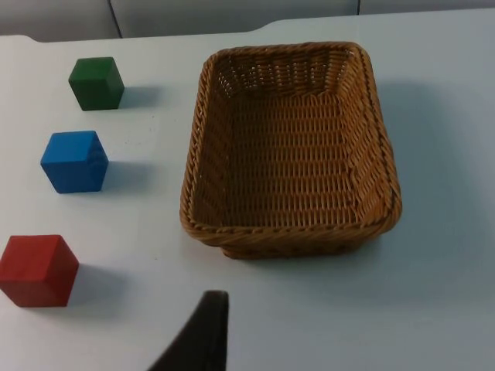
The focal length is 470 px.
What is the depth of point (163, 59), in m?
0.71
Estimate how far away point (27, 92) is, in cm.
68.6
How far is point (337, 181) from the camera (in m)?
0.51
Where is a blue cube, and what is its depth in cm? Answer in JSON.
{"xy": [74, 161], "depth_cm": 50.7}
